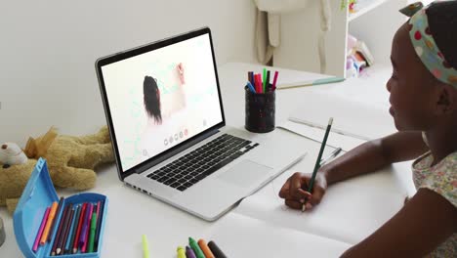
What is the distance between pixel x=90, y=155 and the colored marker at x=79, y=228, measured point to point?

~21cm.

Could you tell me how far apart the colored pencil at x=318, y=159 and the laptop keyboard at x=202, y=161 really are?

~25cm.

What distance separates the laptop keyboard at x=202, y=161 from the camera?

~143cm.

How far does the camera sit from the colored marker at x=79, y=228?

~122cm.

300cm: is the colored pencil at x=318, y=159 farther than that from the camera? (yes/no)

No.

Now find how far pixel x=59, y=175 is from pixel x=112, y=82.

~20cm.

